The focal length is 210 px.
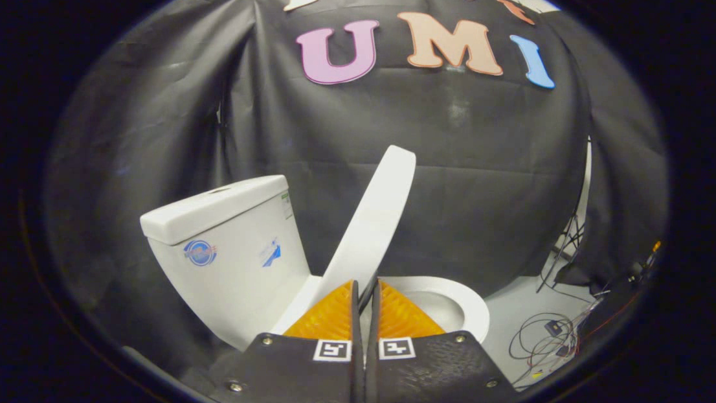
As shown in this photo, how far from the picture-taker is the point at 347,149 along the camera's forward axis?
27.44 inches

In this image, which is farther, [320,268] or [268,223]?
[320,268]

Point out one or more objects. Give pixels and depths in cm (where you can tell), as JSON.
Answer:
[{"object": "bowl", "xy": [457, 302], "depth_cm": 38.2}, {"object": "tank", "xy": [223, 247], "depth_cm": 27.1}, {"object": "floor", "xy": [514, 311], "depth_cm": 59.3}, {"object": "lid", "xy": [369, 227]}]

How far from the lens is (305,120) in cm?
69.8

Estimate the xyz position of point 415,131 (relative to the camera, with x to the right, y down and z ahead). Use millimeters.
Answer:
(185, -260, 632)

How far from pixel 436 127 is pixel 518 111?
336 millimetres

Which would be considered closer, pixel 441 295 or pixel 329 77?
pixel 441 295

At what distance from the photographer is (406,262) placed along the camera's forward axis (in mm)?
765

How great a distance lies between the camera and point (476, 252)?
68.8 centimetres

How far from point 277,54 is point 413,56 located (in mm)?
548

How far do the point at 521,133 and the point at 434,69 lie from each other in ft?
1.278

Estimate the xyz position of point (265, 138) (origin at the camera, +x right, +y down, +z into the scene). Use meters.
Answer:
(-0.347, -0.271, 0.712)

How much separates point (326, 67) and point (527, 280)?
1.467 metres

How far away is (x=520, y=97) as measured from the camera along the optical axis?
49.7 centimetres

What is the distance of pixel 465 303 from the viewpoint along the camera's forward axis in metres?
0.372

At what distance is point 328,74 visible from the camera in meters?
0.630

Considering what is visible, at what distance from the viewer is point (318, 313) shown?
0.314 feet

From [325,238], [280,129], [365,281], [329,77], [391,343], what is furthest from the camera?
[325,238]
